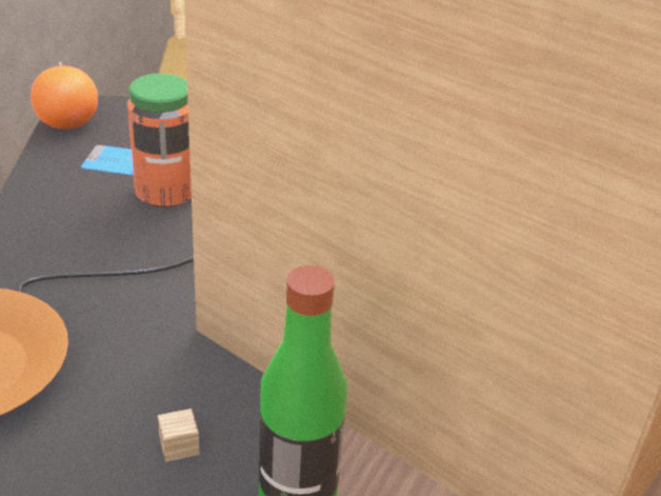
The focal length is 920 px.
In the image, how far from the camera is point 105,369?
2.711 ft

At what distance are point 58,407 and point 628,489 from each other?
18.41 inches

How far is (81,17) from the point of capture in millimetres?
2546

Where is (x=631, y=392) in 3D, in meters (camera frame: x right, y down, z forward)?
(0.191, 0.091, 0.579)

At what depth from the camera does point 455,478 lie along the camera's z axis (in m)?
0.728

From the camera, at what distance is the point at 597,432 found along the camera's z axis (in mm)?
612

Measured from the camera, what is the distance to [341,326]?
2.409 feet

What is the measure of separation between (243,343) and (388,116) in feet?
1.018

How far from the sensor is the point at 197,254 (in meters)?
0.817

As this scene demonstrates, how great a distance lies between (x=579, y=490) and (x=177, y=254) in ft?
1.624

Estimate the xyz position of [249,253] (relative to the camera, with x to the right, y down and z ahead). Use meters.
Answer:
(-0.067, 0.004, 0.768)

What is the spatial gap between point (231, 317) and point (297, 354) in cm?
24.3

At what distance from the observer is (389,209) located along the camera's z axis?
0.642 meters

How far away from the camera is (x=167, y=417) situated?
747 mm

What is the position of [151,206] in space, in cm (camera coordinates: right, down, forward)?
(-20.2, -4.6, 103.6)

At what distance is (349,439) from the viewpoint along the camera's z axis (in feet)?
2.548
